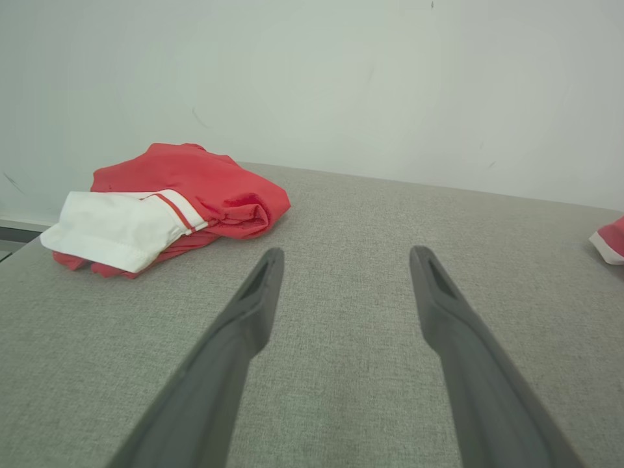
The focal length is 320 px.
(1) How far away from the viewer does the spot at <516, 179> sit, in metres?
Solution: The camera is 0.615 m from the spot at <516, 179>.
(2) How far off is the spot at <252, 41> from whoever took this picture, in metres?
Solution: Somewhere near 0.563 m.
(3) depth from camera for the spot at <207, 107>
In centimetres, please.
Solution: 62.6 cm, roughly.
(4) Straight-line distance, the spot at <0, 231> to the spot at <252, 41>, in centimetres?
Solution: Just about 78.8 cm.
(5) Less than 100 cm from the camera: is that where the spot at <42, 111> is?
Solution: yes
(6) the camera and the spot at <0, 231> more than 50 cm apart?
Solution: yes
